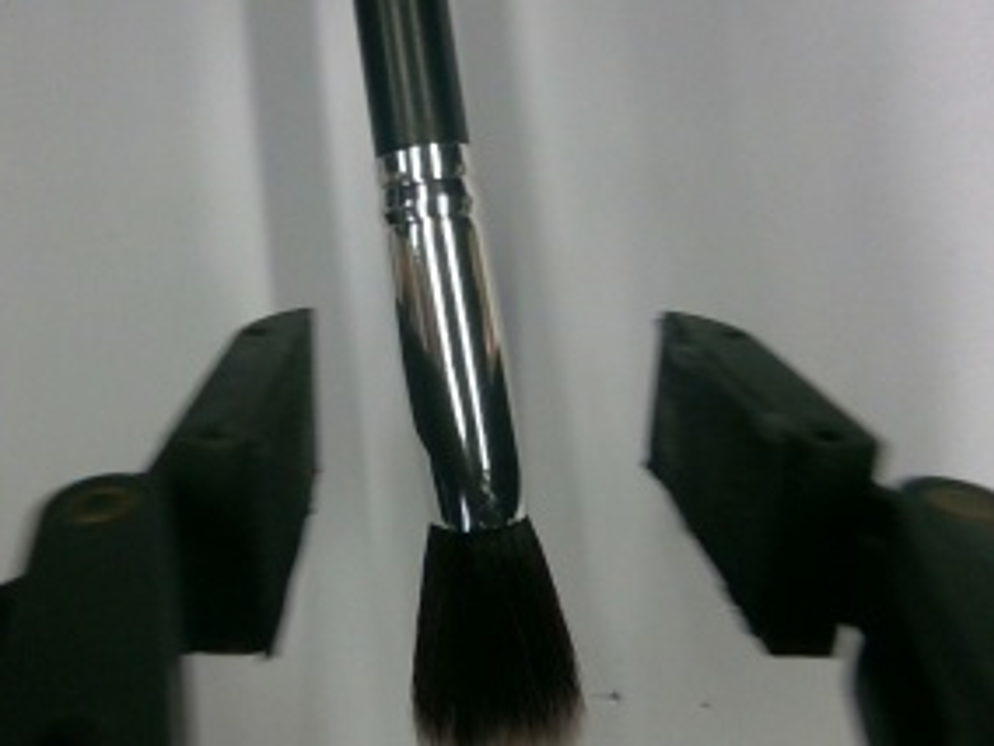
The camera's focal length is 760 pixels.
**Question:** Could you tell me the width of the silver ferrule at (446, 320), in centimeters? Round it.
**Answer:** Around 1 cm, I'd say.

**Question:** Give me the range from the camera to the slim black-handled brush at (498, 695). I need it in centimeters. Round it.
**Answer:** It's 8 cm away.

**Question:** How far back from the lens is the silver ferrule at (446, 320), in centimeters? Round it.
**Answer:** Close to 9 cm.

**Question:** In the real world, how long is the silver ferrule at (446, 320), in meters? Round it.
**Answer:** Somewhere around 0.04 m.

